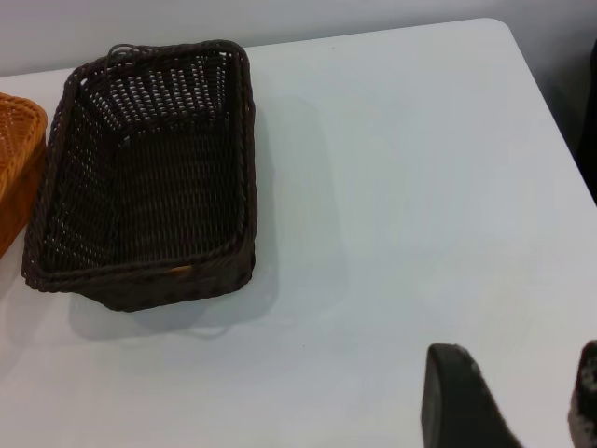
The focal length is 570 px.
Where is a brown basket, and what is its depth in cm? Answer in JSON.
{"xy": [144, 223], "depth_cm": 59.2}
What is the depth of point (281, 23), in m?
0.76
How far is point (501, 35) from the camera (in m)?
0.72
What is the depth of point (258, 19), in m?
0.75
